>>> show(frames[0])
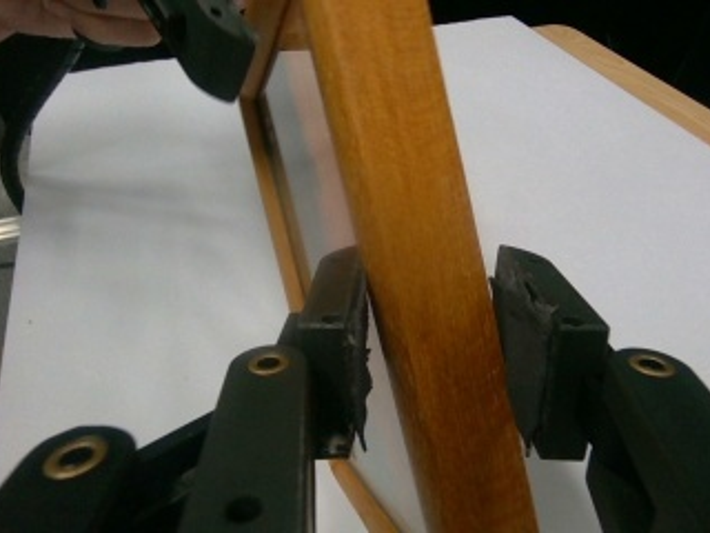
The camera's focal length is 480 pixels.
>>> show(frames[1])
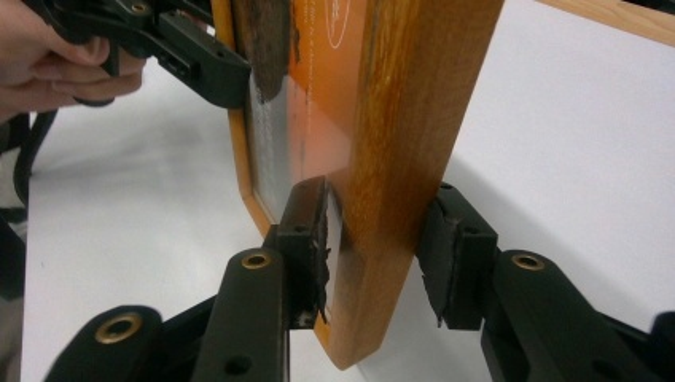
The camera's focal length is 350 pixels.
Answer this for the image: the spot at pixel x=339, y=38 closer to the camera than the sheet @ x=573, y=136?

Yes.

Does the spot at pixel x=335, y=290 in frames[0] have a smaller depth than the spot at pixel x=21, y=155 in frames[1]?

Yes.

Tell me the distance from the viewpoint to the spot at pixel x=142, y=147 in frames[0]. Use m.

0.379 m.

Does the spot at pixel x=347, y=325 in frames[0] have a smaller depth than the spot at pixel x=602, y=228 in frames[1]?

Yes.

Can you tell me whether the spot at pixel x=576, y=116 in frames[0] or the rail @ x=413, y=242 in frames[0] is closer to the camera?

The rail @ x=413, y=242 in frames[0].

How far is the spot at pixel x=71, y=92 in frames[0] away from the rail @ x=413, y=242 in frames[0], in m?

0.468 m.

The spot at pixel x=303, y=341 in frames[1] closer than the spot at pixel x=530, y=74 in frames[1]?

Yes.

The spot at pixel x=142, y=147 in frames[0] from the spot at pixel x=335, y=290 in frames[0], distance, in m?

0.348 m.

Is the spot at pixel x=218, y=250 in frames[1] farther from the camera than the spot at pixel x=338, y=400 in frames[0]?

Yes.

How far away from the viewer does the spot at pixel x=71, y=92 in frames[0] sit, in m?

0.442 m.

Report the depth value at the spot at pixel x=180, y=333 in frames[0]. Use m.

0.257 m.

